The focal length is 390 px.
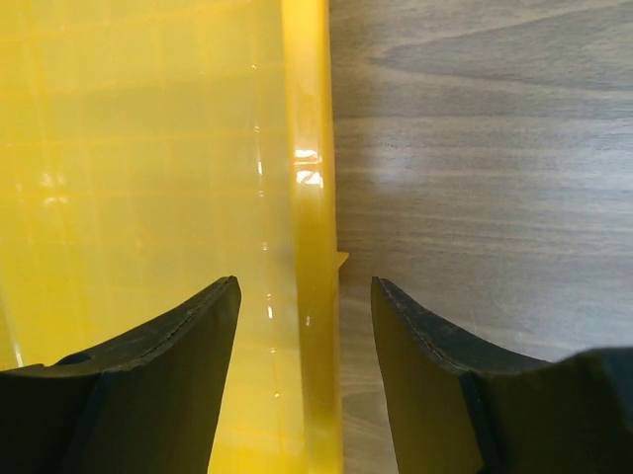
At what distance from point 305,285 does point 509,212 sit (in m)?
0.090

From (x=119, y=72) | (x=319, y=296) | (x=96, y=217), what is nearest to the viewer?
(x=319, y=296)

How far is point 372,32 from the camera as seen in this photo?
159mm

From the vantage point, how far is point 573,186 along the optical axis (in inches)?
5.98

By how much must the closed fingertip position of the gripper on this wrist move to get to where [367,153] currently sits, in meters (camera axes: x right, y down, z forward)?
(0.027, -0.056, 0.021)

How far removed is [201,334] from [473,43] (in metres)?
0.145

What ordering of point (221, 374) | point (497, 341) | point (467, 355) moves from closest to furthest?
point (467, 355) < point (221, 374) < point (497, 341)

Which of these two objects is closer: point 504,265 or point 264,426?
point 504,265

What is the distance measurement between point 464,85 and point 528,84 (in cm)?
2.4

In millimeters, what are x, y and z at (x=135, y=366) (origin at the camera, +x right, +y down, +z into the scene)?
(-33, 22, 68)

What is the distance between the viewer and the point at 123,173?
0.207 m

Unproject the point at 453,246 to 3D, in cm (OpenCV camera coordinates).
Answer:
(5.9, 0.2, 16.9)

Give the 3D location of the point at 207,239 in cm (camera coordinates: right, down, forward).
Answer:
(-5.9, -0.2, 20.2)

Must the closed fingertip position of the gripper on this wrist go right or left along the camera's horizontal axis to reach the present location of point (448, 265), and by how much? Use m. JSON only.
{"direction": "right", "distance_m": 0.063}

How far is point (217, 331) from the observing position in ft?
0.399

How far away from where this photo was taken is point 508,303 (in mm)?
169

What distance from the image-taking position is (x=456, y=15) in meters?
0.149

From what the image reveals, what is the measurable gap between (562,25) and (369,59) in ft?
0.235

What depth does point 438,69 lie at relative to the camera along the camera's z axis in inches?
6.11

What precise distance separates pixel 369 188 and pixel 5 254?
237 millimetres

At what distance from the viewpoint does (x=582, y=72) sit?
0.468 feet

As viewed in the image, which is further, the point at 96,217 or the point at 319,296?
the point at 96,217

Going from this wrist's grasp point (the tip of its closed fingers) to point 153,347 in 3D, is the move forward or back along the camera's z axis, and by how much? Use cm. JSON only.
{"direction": "back", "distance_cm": 6.8}

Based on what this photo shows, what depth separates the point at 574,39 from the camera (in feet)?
0.463

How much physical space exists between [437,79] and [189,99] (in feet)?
0.380

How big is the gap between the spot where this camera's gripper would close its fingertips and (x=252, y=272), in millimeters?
57

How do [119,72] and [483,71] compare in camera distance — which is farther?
[119,72]
